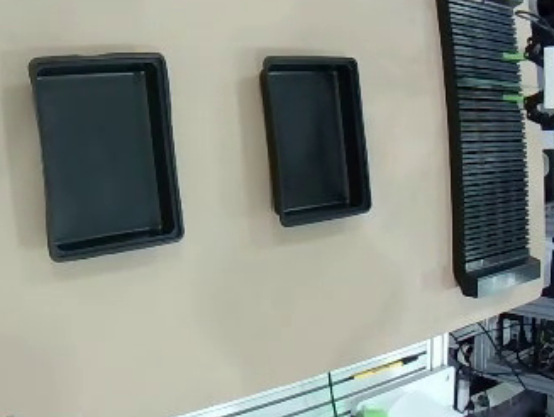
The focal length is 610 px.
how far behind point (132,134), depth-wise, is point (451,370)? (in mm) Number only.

507

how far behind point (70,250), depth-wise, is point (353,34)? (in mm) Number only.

217

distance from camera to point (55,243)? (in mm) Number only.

534

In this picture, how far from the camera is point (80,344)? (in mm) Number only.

579

